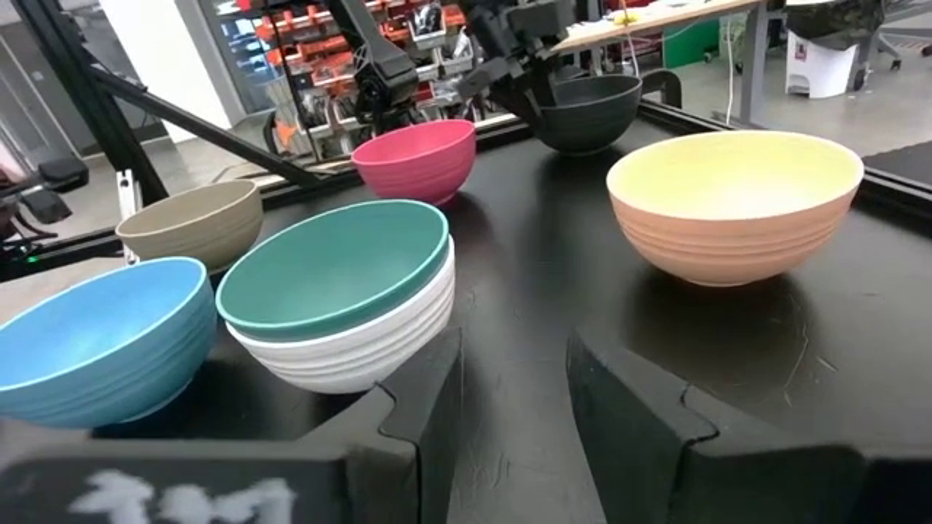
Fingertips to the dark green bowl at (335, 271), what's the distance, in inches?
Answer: 11.2 in.
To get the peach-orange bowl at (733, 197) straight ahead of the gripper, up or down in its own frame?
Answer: Down.
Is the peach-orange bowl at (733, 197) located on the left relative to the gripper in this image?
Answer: No.
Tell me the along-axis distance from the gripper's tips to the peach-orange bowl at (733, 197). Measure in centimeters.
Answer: 27.0 cm.
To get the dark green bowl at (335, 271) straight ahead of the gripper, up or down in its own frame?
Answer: Down.
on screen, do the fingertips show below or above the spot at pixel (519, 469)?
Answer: Above.
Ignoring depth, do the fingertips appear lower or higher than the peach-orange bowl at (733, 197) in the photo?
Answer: Lower.
